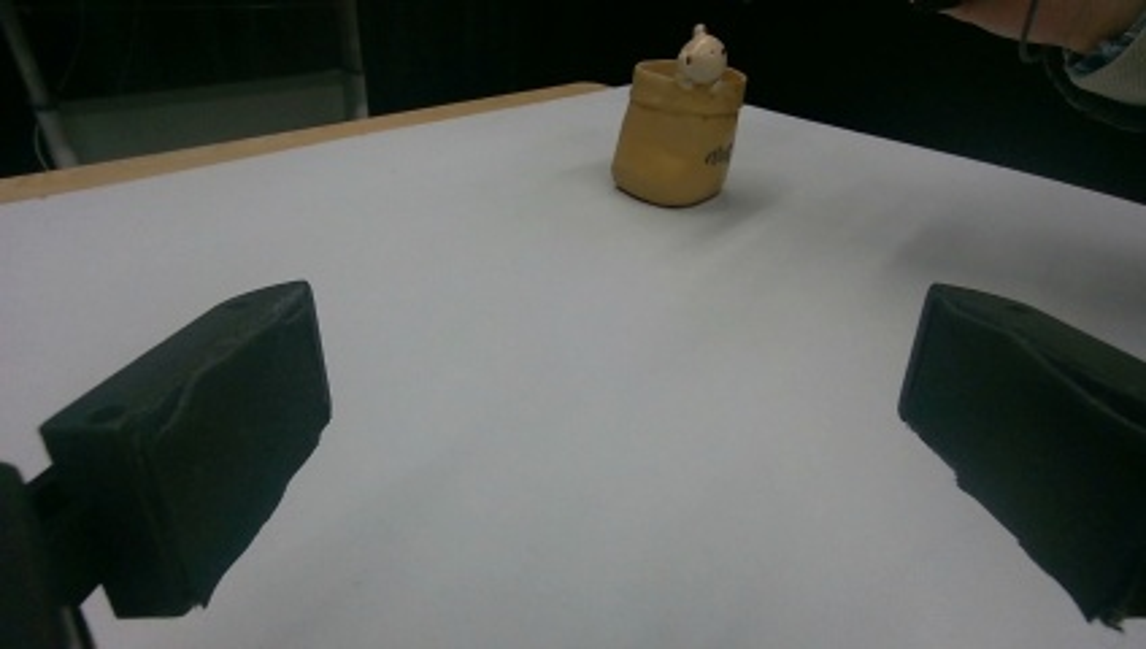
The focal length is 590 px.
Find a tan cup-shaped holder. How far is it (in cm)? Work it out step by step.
Position in the image: (677, 131)
Edge pixels: (628, 103), (736, 128)
Apparent size = √((736 - 628)² + (128 - 103)²) = 111 px
Real size ≈ 7.2 cm
Distance = focal length · real size / apparent size = 590 · 7.2 / 111 = 38.3 cm
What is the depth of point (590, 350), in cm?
25.3
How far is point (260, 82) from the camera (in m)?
1.614
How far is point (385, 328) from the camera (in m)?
0.254
